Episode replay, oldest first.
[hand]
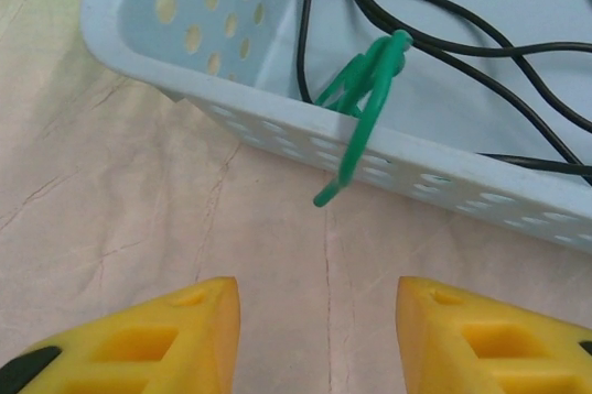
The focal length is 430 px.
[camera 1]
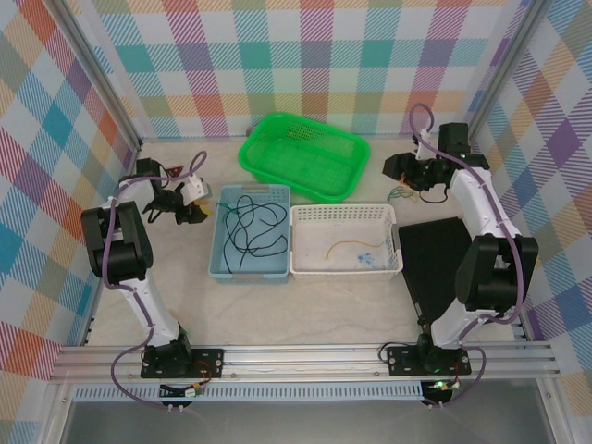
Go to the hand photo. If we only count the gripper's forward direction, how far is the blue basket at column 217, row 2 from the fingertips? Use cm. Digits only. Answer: 7.1
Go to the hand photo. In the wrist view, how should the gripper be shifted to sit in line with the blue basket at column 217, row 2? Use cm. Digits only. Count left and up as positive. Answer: +3.1, +5.2
